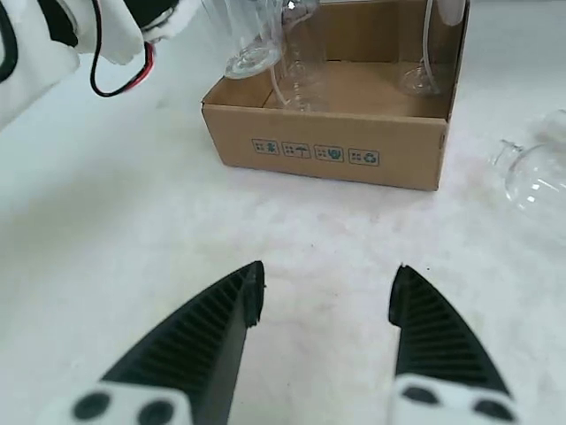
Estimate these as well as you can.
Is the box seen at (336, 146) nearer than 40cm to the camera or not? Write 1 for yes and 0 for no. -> 1
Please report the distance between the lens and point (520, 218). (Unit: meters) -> 0.240m
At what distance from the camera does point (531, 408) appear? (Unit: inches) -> 6.8in
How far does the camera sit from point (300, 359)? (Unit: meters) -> 0.209m
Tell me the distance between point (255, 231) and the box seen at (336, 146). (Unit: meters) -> 0.079m
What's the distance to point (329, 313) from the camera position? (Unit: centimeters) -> 22.3cm
